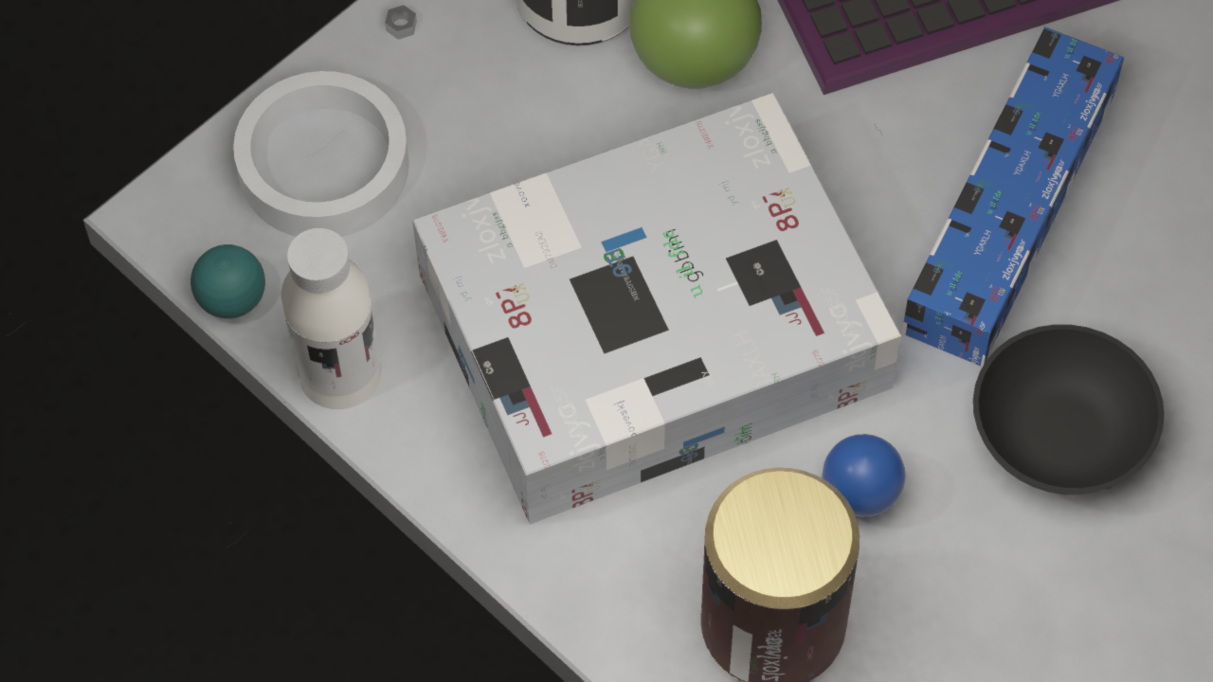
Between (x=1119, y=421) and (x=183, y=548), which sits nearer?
(x=1119, y=421)

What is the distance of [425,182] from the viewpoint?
1629mm

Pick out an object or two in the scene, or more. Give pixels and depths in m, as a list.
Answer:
- nut [398, 15]: 1.678 m
- box [655, 306]: 1.522 m

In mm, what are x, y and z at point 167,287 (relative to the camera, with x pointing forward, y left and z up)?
(1598, 238, 29)

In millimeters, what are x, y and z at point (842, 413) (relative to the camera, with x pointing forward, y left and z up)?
(1558, -125, -38)

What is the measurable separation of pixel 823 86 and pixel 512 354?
0.27 meters

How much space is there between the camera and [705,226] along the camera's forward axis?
1544mm

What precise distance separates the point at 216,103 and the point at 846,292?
3.954 feet

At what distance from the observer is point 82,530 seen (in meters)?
2.42

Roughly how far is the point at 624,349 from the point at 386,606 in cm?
91.9

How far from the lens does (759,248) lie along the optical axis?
153.8 centimetres

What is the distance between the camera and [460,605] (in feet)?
7.82

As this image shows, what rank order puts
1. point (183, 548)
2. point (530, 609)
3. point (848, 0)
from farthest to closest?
point (183, 548) → point (848, 0) → point (530, 609)

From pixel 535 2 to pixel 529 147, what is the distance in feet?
0.27

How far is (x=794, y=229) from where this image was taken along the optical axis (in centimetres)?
154.3

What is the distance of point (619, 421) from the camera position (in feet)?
4.89

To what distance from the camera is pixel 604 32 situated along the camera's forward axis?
5.446ft

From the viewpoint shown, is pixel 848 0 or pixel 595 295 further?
pixel 848 0
